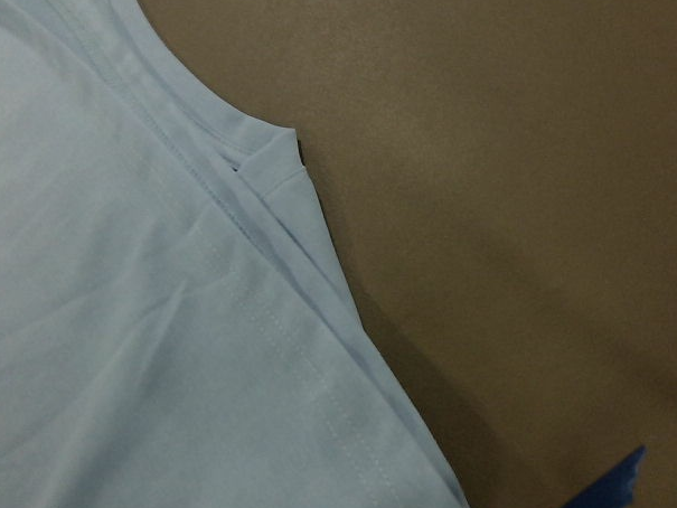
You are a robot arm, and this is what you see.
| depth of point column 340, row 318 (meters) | 0.196 |
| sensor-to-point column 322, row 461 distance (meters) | 0.184 |
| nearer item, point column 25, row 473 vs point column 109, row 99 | point column 25, row 473 |
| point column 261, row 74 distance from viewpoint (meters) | 0.237 |
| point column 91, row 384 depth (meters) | 0.217 |
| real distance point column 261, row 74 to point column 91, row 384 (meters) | 0.153 |
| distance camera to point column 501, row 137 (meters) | 0.199 |
